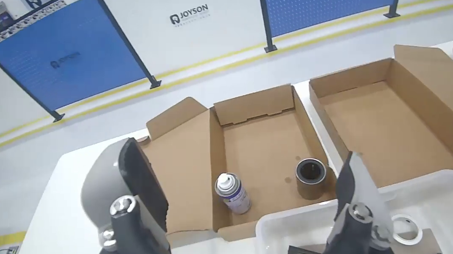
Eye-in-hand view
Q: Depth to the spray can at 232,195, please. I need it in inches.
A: 13.2
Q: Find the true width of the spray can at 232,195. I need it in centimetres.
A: 4.3
